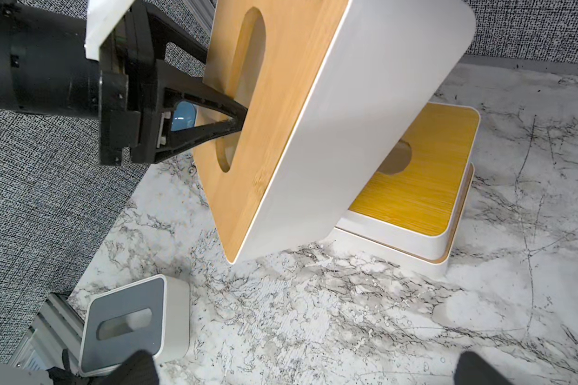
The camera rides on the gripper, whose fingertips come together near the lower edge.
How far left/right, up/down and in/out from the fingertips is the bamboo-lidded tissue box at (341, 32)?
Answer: Right 1.3 centimetres, up 8.7 centimetres and forward 8.0 centimetres
